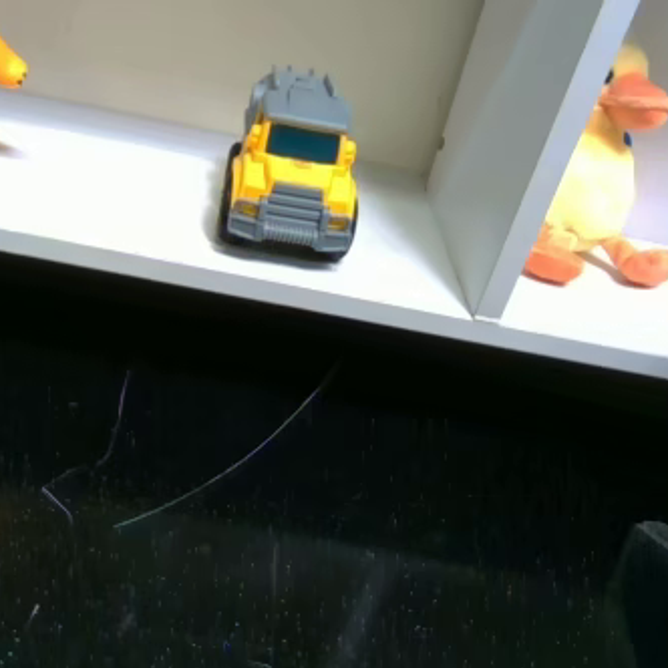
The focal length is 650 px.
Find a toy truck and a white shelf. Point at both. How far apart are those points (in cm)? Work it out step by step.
Toy truck: pixel (290, 163), depth ≈ 28.9 cm
White shelf: pixel (99, 202), depth ≈ 33.1 cm
Offset in the image plane ≈ 9.6 cm
Depth offset = 33.1 - 28.9 = 4.2 cm
Straight-line distance = √(offset in the image plane² + depth offset²) = √(9.6² + 4.2²) = 10.5 cm
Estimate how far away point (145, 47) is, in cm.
42.2
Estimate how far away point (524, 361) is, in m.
0.377
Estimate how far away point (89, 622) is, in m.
0.246
